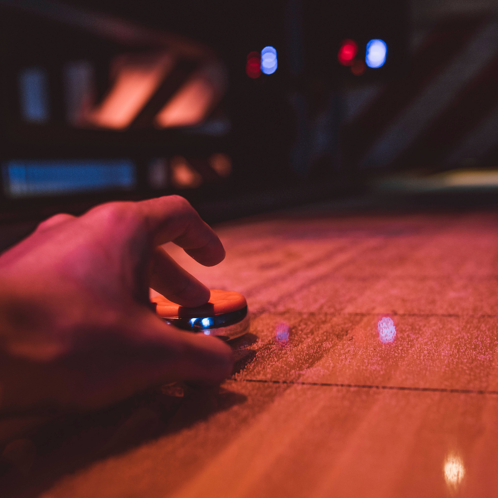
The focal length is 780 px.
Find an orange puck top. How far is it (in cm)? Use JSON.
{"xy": [206, 310], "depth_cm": 44.3}
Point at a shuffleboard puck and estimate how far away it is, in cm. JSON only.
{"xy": [209, 315], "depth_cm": 44.2}
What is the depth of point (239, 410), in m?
0.37
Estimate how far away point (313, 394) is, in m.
0.39
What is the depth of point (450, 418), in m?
0.36
